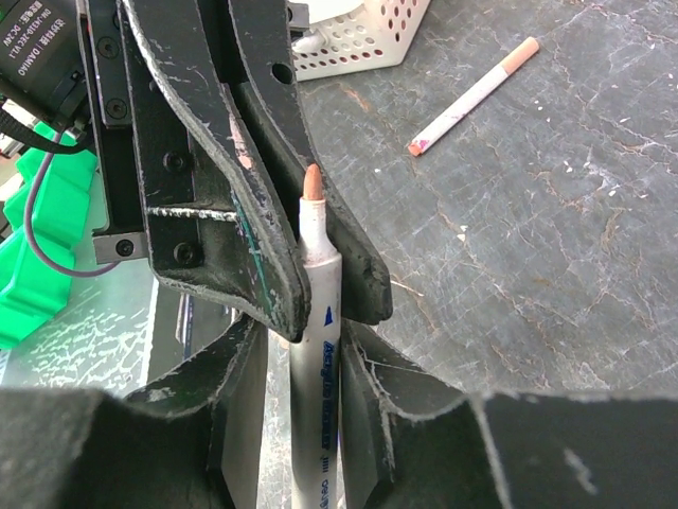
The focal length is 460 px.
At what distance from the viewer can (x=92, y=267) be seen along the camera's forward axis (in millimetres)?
627

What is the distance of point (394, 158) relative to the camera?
39.7 centimetres

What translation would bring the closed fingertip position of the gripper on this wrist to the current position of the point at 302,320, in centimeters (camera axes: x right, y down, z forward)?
(0.5, -0.3, -4.9)

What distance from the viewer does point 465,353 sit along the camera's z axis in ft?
0.941

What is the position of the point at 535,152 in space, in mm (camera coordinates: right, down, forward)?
(135, -70, 325)

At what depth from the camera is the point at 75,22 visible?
7.37 inches

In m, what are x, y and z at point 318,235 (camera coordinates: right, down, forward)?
(-0.005, -0.004, 0.103)

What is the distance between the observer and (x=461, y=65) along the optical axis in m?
0.404

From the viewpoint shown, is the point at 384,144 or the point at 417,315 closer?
the point at 417,315

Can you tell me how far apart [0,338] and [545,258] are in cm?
71.2

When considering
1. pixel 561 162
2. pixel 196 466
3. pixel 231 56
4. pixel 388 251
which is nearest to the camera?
pixel 196 466

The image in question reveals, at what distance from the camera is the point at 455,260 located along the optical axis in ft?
1.052

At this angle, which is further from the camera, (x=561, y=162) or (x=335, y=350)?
(x=561, y=162)

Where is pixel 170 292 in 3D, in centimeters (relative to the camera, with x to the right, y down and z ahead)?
(-18.5, 4.1, 48.8)

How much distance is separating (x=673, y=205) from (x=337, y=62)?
33.0cm

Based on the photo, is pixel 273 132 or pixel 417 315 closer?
pixel 273 132

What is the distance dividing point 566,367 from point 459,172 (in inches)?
6.31

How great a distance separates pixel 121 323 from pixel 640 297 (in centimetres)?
49.4

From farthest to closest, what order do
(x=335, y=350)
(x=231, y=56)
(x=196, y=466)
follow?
(x=231, y=56), (x=335, y=350), (x=196, y=466)

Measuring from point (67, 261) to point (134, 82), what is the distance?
625 millimetres

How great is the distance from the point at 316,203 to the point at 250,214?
1.6 centimetres

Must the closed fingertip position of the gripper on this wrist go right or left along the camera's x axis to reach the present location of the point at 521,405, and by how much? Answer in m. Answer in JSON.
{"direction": "right", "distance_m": 0.026}

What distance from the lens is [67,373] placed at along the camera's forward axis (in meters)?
0.535

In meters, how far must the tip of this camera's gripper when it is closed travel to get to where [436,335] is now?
0.175

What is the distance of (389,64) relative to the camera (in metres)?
0.451

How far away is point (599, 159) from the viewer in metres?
0.297

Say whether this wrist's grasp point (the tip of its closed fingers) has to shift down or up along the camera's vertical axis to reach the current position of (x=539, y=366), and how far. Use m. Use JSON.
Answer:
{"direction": "down", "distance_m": 0.045}
